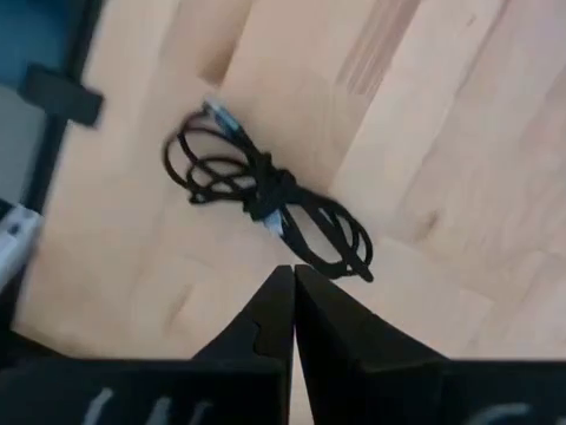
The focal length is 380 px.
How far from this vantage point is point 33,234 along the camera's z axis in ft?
0.909

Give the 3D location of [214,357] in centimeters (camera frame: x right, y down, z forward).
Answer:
(-1.0, 2.2, 5.6)

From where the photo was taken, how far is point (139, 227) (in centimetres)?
27.1

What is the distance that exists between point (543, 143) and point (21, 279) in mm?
381

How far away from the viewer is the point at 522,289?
26.9cm

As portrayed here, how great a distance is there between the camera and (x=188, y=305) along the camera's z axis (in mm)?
283

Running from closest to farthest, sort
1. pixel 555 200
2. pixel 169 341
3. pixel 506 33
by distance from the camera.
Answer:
pixel 506 33
pixel 555 200
pixel 169 341

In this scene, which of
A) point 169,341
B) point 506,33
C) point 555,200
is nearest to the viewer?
point 506,33

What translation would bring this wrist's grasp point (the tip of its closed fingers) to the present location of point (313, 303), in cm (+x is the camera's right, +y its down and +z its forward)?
(0.4, 0.0, -2.8)

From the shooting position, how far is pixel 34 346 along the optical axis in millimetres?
297

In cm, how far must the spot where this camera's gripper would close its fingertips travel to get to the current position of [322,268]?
15.6

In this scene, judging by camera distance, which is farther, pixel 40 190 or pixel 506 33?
pixel 40 190

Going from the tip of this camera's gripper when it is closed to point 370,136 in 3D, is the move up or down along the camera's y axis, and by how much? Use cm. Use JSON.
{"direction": "up", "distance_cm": 6.8}

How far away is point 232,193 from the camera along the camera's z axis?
24.0 centimetres

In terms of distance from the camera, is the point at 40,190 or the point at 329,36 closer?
the point at 329,36

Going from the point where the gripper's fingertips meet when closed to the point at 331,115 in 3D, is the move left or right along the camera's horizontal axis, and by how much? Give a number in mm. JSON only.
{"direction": "right", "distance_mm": 29}

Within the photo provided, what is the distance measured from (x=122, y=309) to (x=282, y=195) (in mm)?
161

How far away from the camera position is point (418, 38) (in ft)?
0.777

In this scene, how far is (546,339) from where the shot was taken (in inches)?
10.86

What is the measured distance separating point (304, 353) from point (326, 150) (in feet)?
0.590

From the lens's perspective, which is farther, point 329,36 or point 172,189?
point 172,189

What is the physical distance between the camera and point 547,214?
25.7 centimetres

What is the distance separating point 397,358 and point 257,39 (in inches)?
8.89

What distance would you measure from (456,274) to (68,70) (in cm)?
29.7

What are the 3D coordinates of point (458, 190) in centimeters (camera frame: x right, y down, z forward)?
(11.2, -1.4, 25.6)

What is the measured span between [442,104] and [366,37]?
6.3 centimetres

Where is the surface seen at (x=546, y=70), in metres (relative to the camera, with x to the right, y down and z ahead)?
(0.156, -0.084, 0.239)
